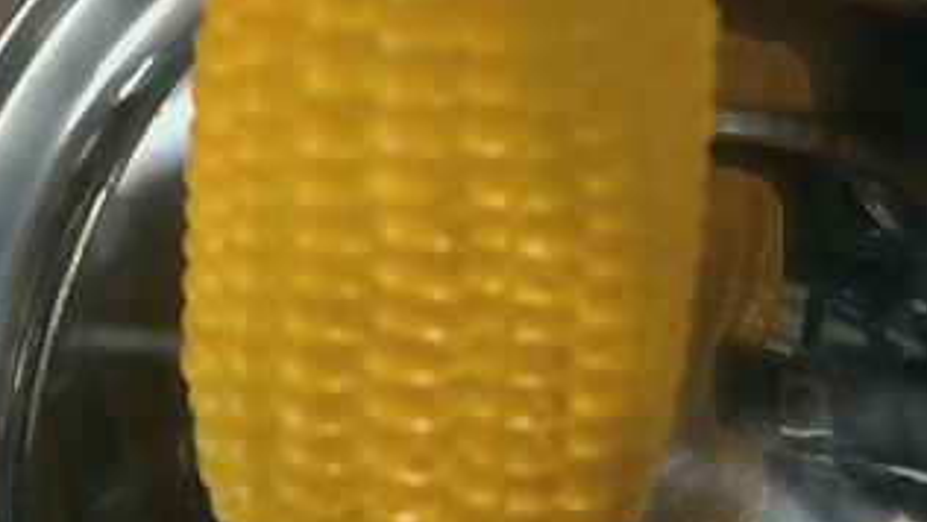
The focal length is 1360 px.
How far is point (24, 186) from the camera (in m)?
0.22
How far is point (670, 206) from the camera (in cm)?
12.3
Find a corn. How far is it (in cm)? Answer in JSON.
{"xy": [459, 36], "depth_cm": 11.8}
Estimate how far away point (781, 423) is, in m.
0.25
